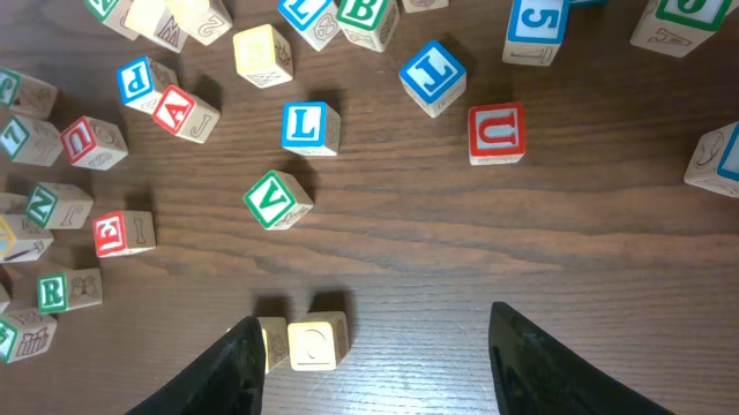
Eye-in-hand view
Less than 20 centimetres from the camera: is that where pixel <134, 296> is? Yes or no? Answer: no
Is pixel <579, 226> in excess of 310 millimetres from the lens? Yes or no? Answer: no
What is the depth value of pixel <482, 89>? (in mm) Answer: 247 millimetres
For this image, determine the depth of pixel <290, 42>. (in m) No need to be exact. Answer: 0.28 metres
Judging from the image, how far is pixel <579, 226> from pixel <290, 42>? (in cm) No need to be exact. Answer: 24 centimetres
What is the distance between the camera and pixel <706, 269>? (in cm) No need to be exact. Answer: 21 centimetres
